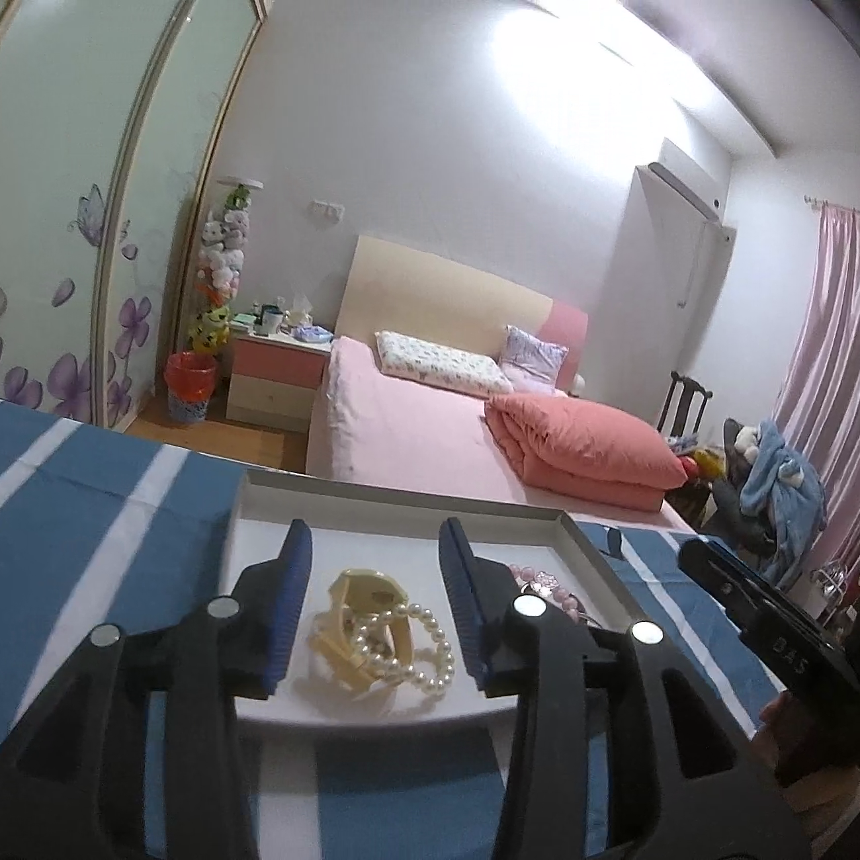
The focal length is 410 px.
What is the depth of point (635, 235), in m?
2.042
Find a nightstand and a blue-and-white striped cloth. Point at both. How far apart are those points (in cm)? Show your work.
Nightstand: at (276, 374), depth ≈ 185.3 cm
Blue-and-white striped cloth: at (45, 497), depth ≈ 24.0 cm
Gap across the image ≈ 37.7 cm
Depth gap = 185.3 - 24.0 = 161.3 cm
Distance = √(gap across the image² + depth gap²) = √(37.7² + 161.3²) = 165.6 cm
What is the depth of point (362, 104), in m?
1.616
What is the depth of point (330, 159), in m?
1.741
